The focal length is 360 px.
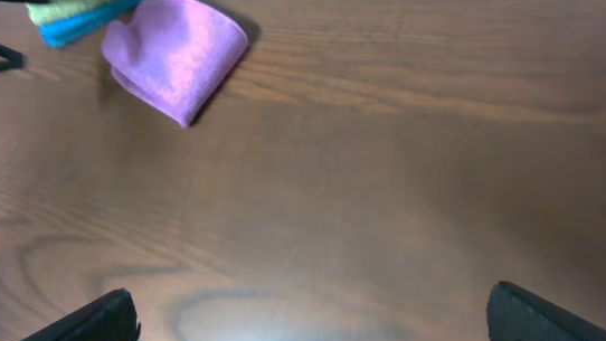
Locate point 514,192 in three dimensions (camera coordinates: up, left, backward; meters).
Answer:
(-0.017, -0.163, -0.276)

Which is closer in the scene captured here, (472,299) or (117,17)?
(472,299)

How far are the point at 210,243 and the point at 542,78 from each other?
0.32 metres

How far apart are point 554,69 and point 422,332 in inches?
9.55

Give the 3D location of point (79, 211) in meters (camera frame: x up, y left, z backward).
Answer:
(-0.045, 0.240, -0.387)

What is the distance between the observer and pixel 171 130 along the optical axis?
39.6cm

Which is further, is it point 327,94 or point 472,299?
point 327,94

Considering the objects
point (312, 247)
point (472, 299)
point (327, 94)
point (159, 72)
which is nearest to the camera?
point (472, 299)

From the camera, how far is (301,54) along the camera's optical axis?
15.23 inches

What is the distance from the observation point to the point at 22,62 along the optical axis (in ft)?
1.19

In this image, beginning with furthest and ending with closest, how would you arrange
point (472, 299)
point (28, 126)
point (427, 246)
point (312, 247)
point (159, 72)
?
point (28, 126)
point (159, 72)
point (312, 247)
point (427, 246)
point (472, 299)

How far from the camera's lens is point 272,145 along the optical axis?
352mm

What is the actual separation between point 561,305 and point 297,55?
0.32m

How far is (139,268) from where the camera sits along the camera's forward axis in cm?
34.0

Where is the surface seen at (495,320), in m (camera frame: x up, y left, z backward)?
(-0.036, -0.046, -0.085)

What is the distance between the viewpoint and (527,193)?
274mm

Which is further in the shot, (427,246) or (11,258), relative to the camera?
(11,258)

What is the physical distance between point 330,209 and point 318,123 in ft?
0.28

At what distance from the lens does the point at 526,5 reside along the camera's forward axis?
33.6cm

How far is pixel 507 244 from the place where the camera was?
0.26 metres

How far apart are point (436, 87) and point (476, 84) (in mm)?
34

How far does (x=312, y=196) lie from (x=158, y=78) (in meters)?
0.21

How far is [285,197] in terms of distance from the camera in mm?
328
